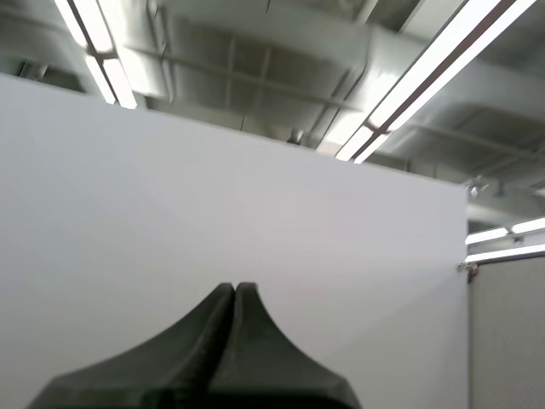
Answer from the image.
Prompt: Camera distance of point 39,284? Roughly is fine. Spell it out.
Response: forty-five centimetres

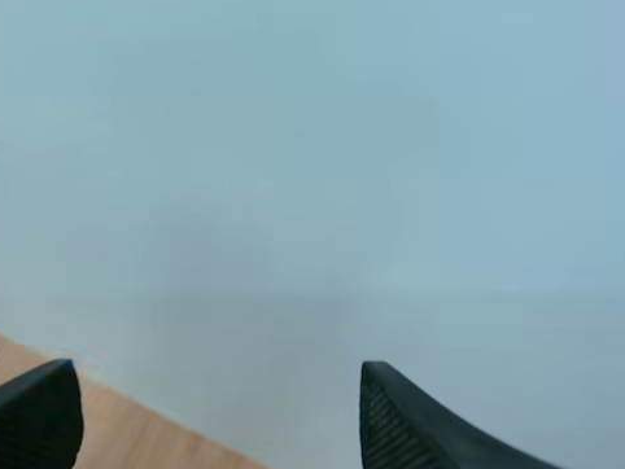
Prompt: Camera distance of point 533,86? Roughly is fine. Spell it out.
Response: eighteen centimetres

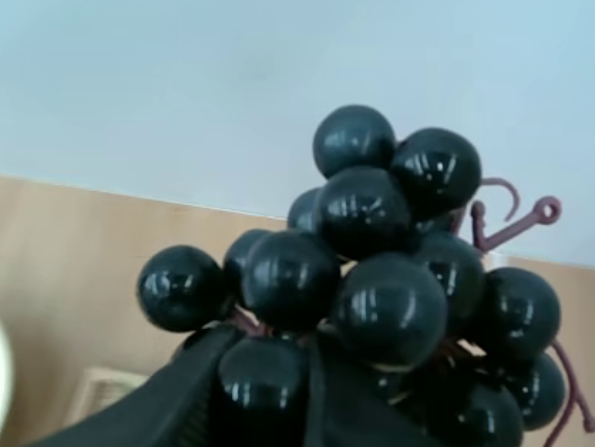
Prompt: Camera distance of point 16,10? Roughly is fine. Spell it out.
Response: thirty-one centimetres

